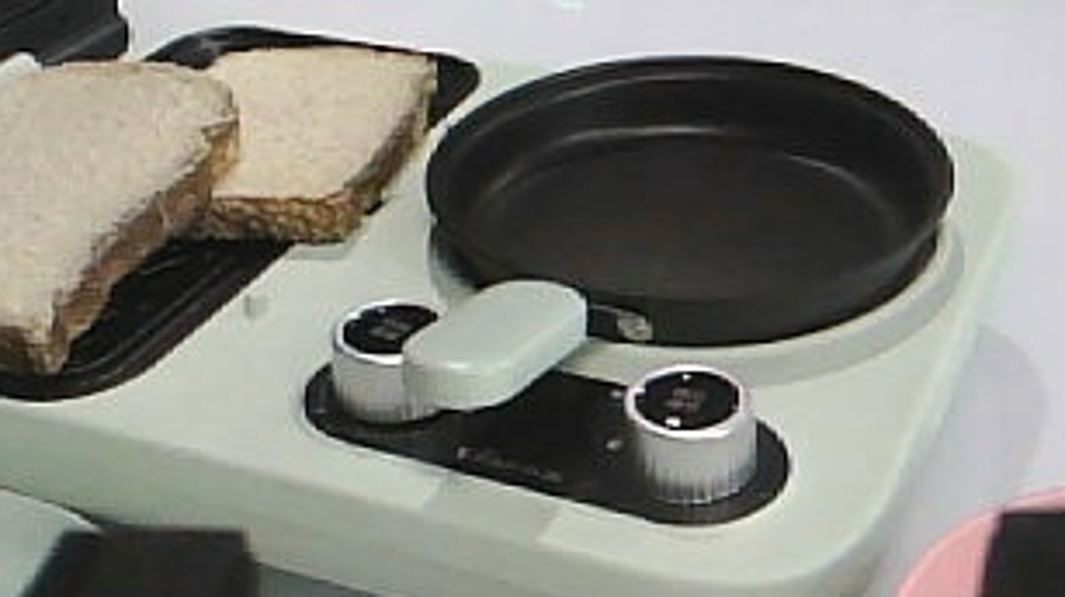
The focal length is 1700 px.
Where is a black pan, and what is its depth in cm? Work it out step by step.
Position in the image: (716, 199)
Edge pixels: (431, 201), (948, 201)
Apparent span = 948 − 431 = 517 px
Real span ≈ 15.7 cm
Depth = focal length × real span / apparent span = 1700 × 15.7 / 517 = 51.6 cm
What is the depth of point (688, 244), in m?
0.536
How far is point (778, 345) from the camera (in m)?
0.473
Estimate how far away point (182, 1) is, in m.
0.895
